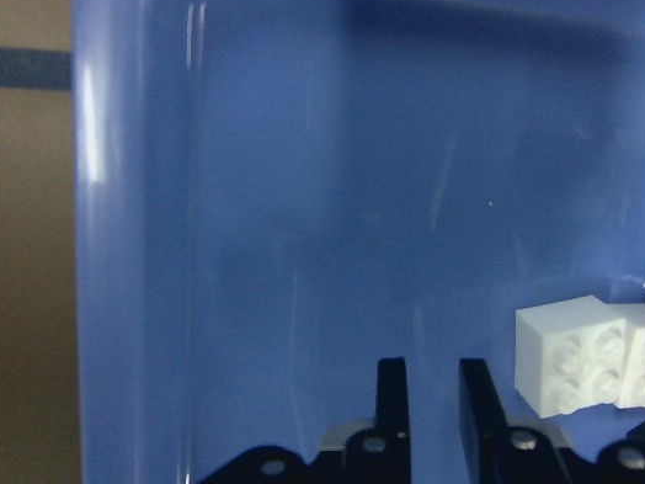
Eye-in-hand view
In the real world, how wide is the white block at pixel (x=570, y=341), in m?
0.04
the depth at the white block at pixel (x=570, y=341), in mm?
188
